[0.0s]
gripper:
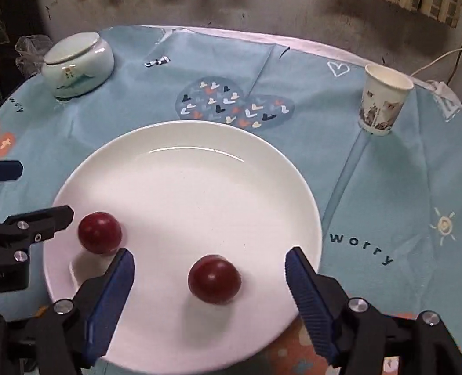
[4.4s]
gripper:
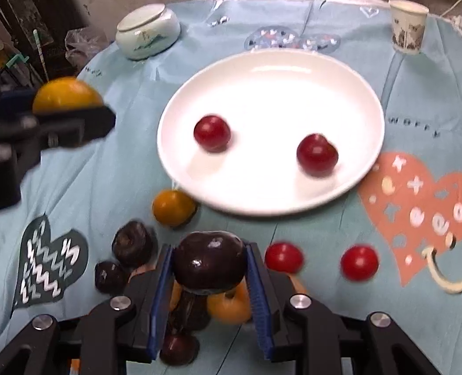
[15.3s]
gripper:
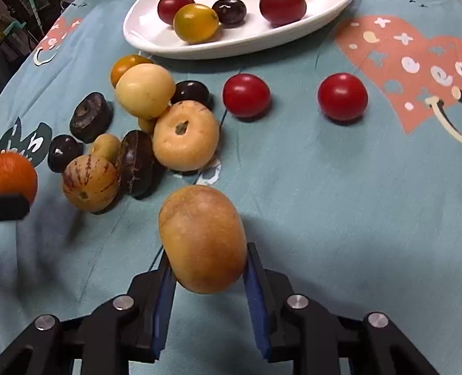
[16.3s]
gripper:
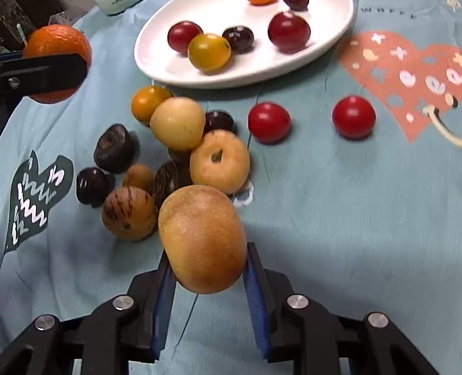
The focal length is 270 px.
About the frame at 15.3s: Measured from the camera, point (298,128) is 17.2 centimetres away.
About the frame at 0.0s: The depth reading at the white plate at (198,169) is 28.8 centimetres.
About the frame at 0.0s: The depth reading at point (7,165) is 16.2 centimetres.
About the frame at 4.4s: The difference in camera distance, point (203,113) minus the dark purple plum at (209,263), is 23.6 centimetres.
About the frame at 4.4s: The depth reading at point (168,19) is 45.2 centimetres.
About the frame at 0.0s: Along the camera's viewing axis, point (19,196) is 27.2 centimetres out.
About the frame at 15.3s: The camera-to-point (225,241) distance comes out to 9.6 centimetres.
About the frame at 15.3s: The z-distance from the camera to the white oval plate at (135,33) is 24.2 centimetres.
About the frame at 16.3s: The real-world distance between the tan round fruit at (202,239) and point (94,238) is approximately 16.7 centimetres.
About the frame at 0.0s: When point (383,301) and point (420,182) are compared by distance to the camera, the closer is point (383,301).
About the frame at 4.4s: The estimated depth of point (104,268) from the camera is 23.6 centimetres.
